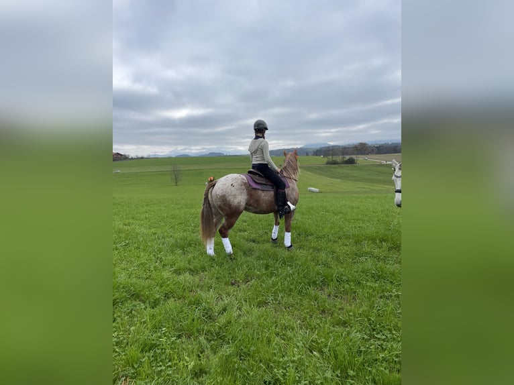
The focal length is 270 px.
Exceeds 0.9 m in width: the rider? No.
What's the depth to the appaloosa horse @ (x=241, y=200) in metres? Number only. 4.12
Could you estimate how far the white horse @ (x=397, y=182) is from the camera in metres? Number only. 4.91
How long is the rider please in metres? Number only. 1.52
